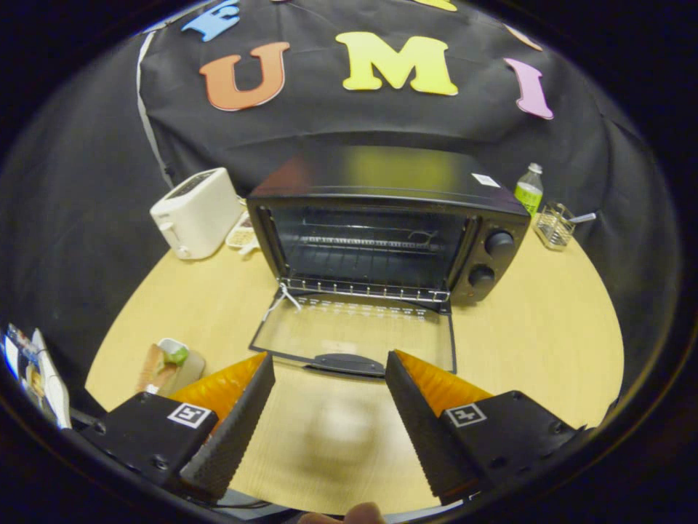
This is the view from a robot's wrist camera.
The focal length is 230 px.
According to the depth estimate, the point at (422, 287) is 320 mm from the camera.
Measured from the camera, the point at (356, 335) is 307 mm away.
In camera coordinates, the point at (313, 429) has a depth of 203 mm.
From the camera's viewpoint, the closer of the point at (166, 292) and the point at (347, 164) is the point at (347, 164).
